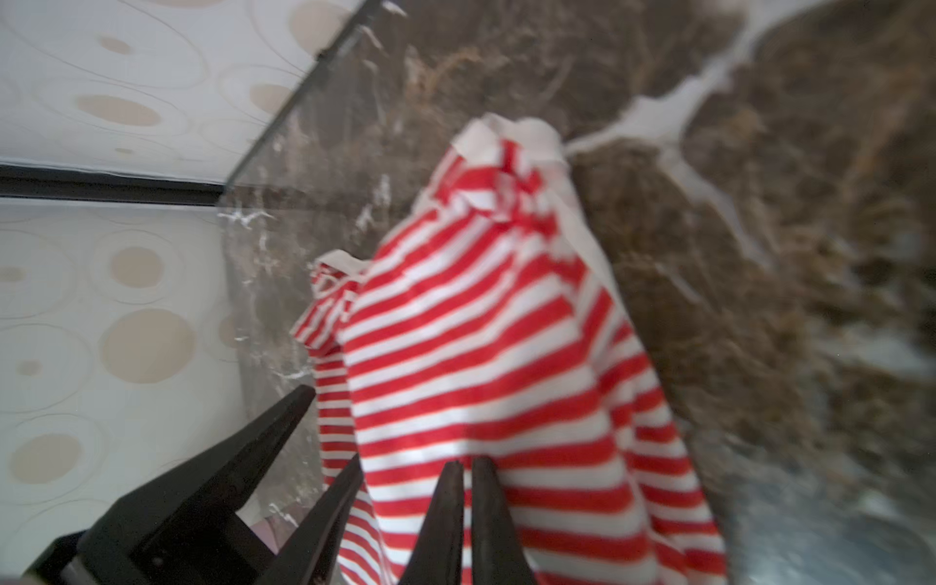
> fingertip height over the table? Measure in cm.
I'd estimate 4.2 cm.
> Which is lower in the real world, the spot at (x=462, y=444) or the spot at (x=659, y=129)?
It's the spot at (x=659, y=129).
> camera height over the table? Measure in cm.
It's 10.2 cm up.
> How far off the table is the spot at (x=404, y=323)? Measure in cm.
Its height is 3.7 cm.
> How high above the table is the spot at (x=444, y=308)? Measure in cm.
Its height is 3.4 cm.
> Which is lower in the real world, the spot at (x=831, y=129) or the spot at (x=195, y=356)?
The spot at (x=831, y=129) is lower.
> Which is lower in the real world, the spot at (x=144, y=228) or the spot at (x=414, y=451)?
The spot at (x=414, y=451) is lower.
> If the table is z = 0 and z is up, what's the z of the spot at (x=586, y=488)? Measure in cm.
Its height is 3.6 cm.
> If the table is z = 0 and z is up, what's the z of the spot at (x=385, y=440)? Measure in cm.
Its height is 4.6 cm.
